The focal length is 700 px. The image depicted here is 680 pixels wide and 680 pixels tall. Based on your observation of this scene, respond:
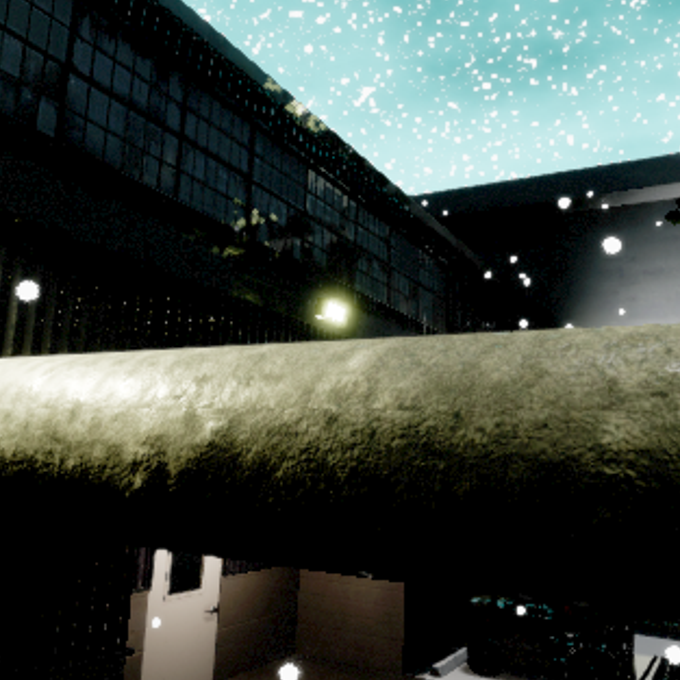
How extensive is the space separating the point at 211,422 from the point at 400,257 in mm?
9364

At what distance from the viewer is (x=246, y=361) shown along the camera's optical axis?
10.5ft

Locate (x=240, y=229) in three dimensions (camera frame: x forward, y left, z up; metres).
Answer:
(8.09, 1.16, 1.30)

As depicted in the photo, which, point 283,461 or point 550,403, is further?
point 283,461

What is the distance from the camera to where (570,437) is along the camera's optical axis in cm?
227

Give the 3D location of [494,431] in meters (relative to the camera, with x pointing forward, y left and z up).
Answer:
(2.40, -0.53, -0.31)

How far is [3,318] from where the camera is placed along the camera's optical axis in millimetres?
5234

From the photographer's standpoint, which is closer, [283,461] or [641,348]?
[641,348]

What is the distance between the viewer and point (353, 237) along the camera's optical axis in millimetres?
10543

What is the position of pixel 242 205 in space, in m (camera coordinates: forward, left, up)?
(8.15, 1.15, 1.59)

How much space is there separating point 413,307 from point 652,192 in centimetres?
810

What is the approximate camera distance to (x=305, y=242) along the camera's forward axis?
9331mm

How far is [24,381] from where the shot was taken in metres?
3.82

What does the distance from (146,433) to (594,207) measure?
1693 cm

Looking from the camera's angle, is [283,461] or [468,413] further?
[283,461]

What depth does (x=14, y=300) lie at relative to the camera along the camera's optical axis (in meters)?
5.32

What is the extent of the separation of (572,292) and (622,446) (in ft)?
54.4

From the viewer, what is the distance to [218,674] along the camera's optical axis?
33.5 feet

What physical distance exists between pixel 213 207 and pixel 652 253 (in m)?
13.1

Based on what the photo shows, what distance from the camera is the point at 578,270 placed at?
58.7 ft

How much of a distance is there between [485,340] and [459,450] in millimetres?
521
